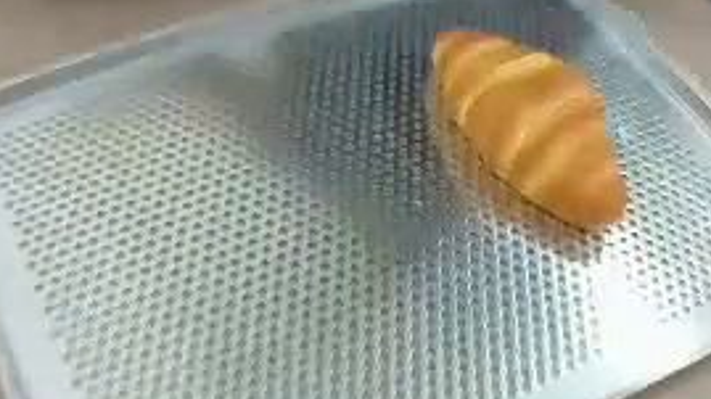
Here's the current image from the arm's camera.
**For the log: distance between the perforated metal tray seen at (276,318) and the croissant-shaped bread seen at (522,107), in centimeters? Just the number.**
15.6

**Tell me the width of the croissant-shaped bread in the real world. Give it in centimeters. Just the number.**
6.7

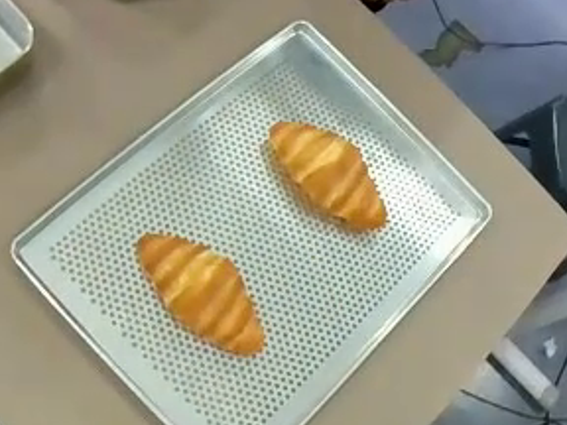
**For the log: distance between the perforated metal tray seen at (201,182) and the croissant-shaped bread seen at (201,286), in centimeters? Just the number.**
12.5

